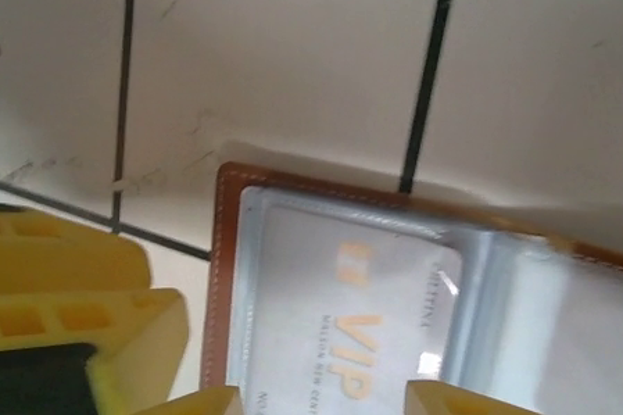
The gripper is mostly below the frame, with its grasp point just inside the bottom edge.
The white credit card located at [353, 301] sideways from the fingers: how far? Roughly is fine. Answer: To be in line with the white credit card located at [353, 301], the fingertips should slide 1 centimeter to the right.
